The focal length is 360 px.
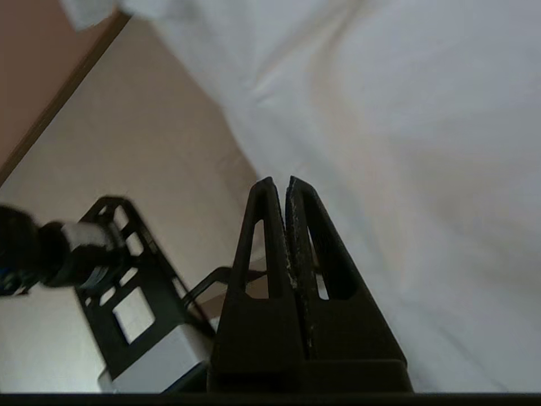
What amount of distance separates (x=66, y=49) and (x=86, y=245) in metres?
1.169

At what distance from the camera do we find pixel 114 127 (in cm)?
132.2

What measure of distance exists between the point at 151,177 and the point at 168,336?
2.744 feet

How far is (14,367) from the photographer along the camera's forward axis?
148.9 cm

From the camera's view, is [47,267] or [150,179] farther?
[150,179]

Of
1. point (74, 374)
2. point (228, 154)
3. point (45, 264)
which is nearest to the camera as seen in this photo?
point (45, 264)

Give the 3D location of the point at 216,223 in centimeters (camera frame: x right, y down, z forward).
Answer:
(-15.4, 5.8, 101.1)

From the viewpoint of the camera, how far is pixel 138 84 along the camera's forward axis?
1273mm

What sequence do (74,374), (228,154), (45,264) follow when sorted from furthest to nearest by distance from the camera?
(74,374), (228,154), (45,264)

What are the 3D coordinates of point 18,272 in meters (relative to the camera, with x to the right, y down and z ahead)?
(-0.274, 0.076, 0.381)

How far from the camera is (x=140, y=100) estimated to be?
1.259m

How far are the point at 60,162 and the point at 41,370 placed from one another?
0.848m

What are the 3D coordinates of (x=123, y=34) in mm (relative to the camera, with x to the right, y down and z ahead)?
(-564, -642, 1359)

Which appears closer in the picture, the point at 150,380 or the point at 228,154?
the point at 150,380

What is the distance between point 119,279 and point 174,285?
0.098m

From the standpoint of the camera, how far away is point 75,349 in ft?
4.276

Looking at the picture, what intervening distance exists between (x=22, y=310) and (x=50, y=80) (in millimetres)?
972

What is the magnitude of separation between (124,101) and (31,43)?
358 millimetres

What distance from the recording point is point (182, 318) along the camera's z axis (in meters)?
0.431

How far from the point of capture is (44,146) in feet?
5.240

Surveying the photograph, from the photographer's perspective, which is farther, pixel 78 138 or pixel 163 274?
pixel 78 138

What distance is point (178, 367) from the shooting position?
1.349 ft

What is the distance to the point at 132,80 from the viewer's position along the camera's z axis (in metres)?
1.297
